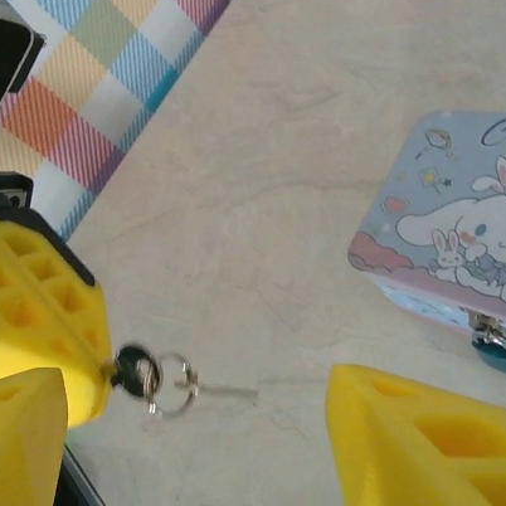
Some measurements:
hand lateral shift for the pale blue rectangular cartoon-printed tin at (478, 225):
16.7 cm to the right
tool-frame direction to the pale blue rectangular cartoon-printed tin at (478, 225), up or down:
down
